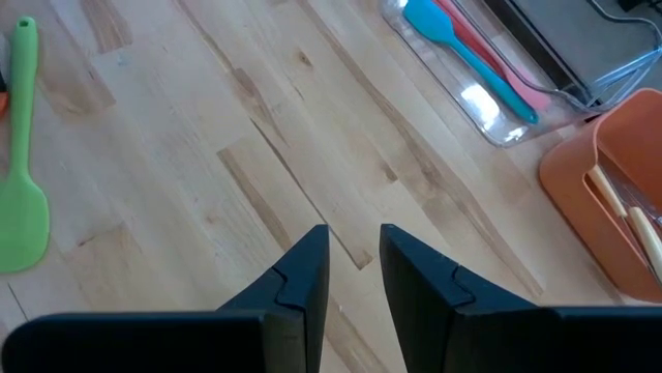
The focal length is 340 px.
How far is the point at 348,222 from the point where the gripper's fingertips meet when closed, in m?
0.20

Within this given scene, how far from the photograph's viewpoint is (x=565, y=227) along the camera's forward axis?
0.36m

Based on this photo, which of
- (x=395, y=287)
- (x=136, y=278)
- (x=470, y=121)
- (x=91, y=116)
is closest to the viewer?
(x=395, y=287)

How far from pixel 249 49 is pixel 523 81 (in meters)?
0.32

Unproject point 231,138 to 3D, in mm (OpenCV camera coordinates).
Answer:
(-88, -42, 299)

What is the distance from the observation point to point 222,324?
34mm

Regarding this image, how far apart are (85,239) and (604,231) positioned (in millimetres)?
461

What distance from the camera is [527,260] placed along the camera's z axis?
340mm

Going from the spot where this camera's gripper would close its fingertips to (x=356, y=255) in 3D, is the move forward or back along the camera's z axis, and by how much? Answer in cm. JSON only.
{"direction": "forward", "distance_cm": 18.7}

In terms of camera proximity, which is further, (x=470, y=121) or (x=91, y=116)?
(x=470, y=121)

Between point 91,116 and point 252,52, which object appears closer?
point 91,116

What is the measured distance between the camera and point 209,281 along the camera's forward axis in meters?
0.26

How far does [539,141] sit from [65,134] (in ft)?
1.55

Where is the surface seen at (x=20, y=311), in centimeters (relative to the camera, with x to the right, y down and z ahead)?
(-20.8, 8.4, 22.4)

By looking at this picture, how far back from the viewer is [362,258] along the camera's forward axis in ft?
0.97

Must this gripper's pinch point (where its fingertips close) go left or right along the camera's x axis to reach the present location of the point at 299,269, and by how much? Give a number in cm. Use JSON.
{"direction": "left", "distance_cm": 1.7}

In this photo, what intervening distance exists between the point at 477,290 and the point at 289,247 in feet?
0.75

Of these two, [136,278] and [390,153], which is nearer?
[136,278]

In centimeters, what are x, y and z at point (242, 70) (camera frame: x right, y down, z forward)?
(-8.4, -10.9, 32.2)

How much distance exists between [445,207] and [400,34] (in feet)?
0.67

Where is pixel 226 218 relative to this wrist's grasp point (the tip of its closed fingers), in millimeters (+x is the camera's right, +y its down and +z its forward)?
(-96, 8, 168)

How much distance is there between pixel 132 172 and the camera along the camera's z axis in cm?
26.9

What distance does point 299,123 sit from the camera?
1.052ft

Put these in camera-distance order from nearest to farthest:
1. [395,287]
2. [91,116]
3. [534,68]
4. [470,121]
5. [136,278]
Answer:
[395,287] < [136,278] < [91,116] < [470,121] < [534,68]

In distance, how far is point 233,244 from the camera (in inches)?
10.73

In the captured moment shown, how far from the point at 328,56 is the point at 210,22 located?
121 mm

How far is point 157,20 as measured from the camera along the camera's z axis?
315mm
